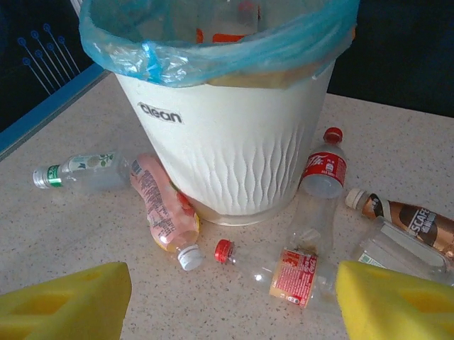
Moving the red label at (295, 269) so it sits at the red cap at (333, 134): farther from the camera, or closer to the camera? Farther.
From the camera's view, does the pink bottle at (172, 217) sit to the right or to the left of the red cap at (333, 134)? Left.
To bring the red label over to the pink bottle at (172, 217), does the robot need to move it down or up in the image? Up.
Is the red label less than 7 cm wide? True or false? True.
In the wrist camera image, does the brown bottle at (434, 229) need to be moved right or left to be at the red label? Left.
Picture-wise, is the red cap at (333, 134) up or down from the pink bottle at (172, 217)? Up.
